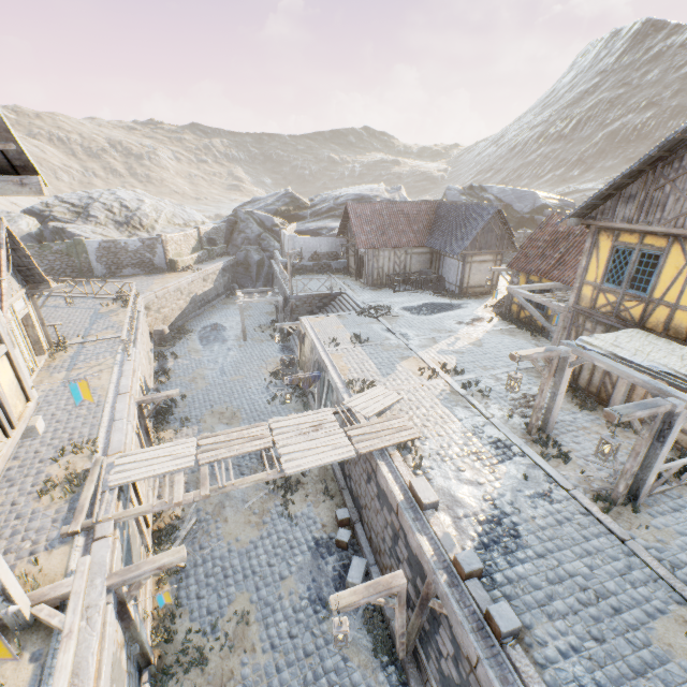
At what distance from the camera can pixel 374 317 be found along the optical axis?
20.0m

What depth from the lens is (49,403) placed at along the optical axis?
1226 centimetres

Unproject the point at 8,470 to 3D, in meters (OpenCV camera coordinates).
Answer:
(-9.12, 3.46, 9.34)

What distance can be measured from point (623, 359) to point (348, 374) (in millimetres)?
8856

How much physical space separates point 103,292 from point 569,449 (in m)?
29.1

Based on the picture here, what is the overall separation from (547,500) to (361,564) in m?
5.38

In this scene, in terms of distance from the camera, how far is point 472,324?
1933 centimetres

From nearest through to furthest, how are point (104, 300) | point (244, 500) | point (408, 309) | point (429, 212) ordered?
point (244, 500), point (408, 309), point (104, 300), point (429, 212)

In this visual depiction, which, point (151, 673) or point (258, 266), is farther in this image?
point (258, 266)

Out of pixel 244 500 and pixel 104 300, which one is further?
pixel 104 300

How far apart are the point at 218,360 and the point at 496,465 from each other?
18039 mm

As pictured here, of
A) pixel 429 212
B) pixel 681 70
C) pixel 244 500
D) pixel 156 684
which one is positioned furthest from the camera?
pixel 681 70

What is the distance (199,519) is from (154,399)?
472 centimetres

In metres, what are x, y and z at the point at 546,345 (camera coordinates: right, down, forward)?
(9.98, 0.08, 16.86)

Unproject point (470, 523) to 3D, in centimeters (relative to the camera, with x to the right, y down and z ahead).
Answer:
(293, 415, 792)

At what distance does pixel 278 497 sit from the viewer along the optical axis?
1255 cm

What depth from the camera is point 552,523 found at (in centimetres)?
793

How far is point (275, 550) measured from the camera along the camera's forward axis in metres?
10.7

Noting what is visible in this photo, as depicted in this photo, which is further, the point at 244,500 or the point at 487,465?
the point at 244,500

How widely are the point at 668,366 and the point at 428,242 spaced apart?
770 inches

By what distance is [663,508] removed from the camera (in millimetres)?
8305

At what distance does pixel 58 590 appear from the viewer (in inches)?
249

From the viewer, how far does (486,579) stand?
6793 mm
